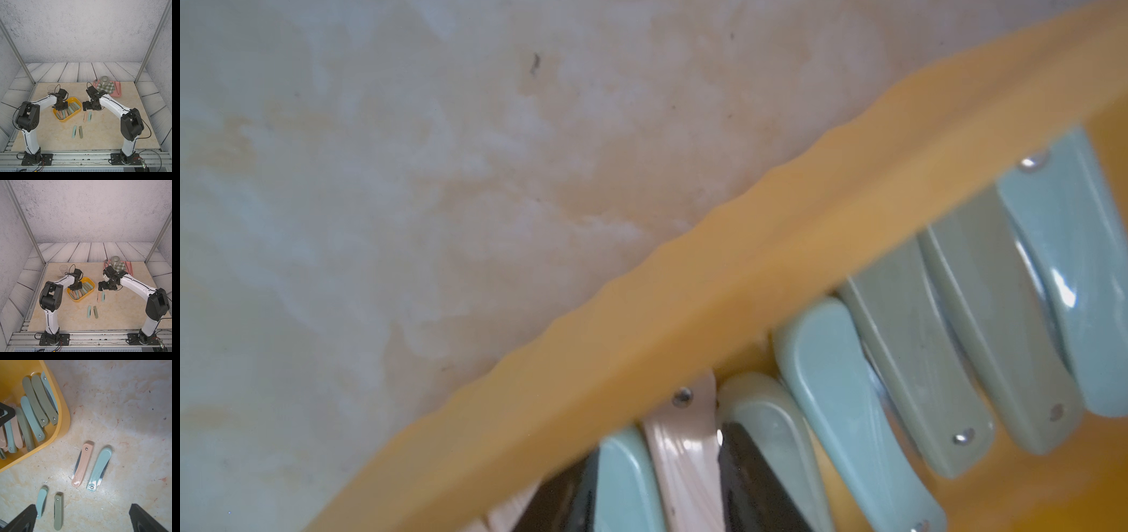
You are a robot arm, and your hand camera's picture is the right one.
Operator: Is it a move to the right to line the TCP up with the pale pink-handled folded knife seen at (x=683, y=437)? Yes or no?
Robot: yes
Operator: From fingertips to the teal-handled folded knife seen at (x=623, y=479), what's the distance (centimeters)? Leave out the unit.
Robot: 1.5
